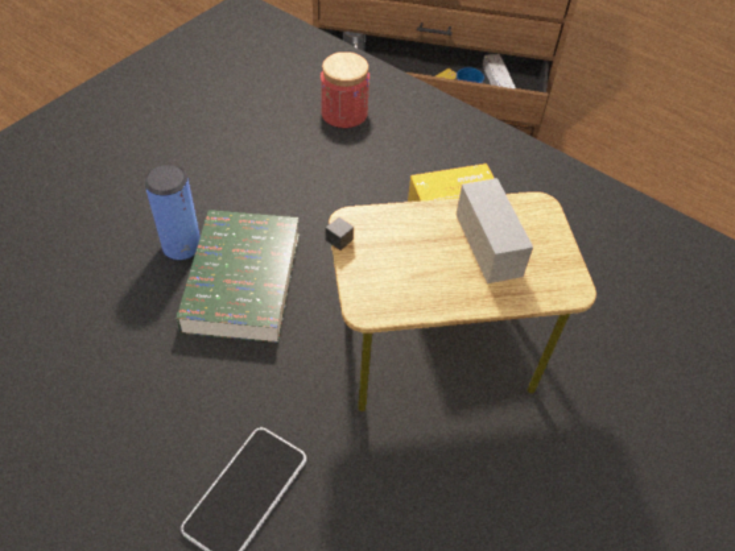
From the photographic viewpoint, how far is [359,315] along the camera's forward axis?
72.0 cm

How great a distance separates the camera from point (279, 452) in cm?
82.5

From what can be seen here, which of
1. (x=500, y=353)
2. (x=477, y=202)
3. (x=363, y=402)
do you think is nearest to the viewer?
(x=477, y=202)

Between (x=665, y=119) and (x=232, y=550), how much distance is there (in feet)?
7.60

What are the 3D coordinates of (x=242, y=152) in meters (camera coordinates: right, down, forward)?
(-0.195, -0.191, 1.135)

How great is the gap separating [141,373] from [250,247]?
0.706 ft

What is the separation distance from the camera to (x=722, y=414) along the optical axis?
89.0 centimetres

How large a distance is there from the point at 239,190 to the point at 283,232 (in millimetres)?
138

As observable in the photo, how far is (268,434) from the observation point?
0.84 metres

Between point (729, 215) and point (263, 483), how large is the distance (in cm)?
198.5

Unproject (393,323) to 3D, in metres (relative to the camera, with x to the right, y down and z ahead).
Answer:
(0.025, 0.047, 0.716)

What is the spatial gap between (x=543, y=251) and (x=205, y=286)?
421 millimetres

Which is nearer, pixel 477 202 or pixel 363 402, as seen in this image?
pixel 477 202

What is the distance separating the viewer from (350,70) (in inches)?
43.86

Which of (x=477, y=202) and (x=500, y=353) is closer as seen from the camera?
(x=477, y=202)

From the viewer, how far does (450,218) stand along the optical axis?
0.81 meters

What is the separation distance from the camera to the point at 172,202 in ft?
2.98

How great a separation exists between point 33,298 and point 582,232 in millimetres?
757

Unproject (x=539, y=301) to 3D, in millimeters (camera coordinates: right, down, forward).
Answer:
(171, 26, 740)

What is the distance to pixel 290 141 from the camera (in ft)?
3.79

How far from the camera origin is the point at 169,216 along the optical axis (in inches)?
36.43

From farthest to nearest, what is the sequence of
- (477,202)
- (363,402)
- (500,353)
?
1. (500,353)
2. (363,402)
3. (477,202)
